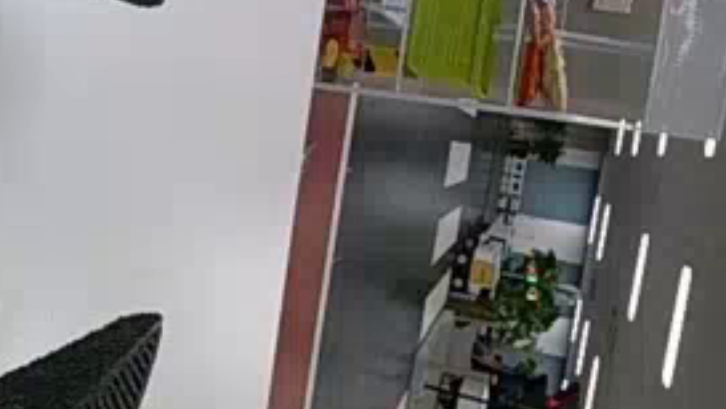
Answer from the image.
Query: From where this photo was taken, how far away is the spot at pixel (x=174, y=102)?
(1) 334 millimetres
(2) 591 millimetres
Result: 1
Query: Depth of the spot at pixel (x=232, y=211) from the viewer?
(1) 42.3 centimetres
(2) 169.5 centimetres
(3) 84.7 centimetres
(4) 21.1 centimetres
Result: 1
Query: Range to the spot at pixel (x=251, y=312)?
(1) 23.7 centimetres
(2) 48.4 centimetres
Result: 2
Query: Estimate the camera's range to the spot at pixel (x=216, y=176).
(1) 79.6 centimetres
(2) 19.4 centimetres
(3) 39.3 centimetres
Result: 3
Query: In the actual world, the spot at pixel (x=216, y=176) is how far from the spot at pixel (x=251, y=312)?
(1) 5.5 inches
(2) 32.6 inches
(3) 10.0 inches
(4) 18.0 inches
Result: 1
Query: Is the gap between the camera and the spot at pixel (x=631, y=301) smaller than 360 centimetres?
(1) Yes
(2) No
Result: 2
